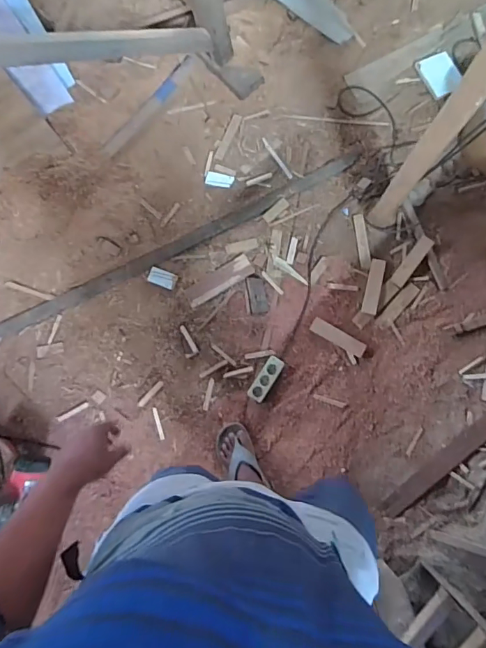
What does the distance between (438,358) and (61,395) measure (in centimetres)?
137.1

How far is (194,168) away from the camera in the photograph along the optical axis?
1632mm

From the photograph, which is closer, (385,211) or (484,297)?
(385,211)

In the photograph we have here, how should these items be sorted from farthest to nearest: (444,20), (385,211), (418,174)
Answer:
1. (444,20)
2. (385,211)
3. (418,174)

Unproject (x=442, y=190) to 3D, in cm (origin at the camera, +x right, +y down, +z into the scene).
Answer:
(78.6, -53.0, 161.4)

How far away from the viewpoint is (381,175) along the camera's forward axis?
5.200ft

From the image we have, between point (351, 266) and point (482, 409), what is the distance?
2.248 feet

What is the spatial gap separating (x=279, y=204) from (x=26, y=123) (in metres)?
0.992

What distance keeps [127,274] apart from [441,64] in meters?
1.518

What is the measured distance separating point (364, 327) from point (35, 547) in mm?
1267

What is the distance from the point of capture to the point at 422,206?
1.592 metres

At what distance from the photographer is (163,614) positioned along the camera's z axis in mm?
277

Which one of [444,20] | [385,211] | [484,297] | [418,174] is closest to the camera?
[418,174]

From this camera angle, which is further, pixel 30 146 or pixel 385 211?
pixel 30 146

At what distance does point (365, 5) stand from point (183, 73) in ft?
2.725

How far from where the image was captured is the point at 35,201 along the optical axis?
156.4 centimetres

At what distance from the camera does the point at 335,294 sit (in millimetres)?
1557

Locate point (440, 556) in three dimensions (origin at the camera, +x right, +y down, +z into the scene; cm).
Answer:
(65.4, 76.0, 143.9)

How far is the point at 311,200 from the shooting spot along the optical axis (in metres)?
1.600

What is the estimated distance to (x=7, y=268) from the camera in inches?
62.91

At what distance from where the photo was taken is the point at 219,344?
1563 millimetres

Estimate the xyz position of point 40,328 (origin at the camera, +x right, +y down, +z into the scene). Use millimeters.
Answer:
(-738, 11, 1593)

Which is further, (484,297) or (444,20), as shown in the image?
(444,20)
